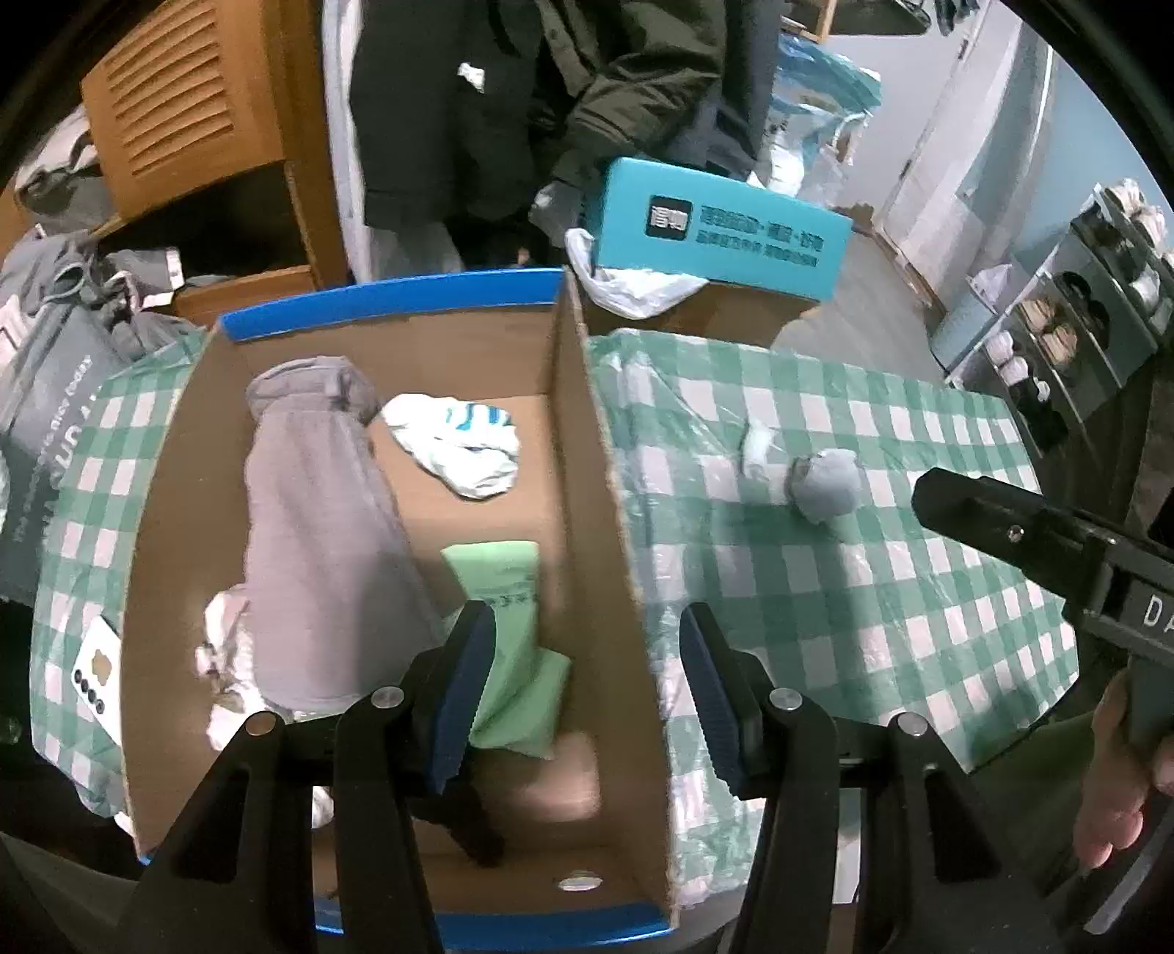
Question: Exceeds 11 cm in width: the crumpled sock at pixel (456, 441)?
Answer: No.

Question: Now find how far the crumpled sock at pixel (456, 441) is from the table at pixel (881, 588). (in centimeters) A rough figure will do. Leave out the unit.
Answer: 34

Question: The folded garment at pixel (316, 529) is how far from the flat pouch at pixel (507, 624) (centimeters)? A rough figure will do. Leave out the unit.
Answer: 12

